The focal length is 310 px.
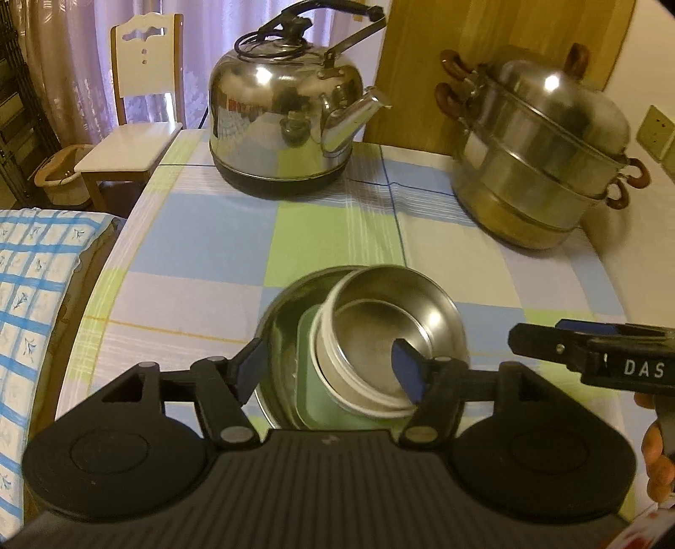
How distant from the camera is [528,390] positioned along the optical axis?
0.246 feet

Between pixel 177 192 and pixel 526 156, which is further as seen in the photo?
pixel 177 192

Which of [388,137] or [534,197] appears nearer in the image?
[534,197]

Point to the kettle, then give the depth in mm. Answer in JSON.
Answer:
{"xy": [287, 114], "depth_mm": 354}

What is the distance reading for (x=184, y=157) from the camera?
45.9 centimetres

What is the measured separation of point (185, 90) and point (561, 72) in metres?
1.421

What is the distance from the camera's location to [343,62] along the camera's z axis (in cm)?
34.4

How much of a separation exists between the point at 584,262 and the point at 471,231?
0.272m

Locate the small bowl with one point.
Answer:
(390, 351)

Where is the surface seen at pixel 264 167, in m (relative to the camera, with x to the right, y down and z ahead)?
(-0.087, -0.136, 0.399)

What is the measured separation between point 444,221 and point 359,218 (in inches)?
5.37

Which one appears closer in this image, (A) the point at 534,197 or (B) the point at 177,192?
(A) the point at 534,197

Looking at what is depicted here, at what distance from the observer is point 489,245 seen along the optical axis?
1.416ft

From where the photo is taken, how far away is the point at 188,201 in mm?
392

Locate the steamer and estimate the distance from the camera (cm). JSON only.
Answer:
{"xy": [544, 156], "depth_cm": 31.7}

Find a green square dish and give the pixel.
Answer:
[312,372]

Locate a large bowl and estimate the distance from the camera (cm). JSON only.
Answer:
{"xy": [279, 334], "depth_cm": 27.3}

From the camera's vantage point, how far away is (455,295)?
35.7 centimetres

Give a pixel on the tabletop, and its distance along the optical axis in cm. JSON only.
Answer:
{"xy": [203, 237], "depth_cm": 35.6}

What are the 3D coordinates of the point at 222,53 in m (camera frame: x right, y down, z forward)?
(-0.459, -0.919, 1.061)

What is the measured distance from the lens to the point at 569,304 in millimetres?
378

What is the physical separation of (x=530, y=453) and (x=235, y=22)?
57.43 inches

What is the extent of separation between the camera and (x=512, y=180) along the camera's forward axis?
364mm
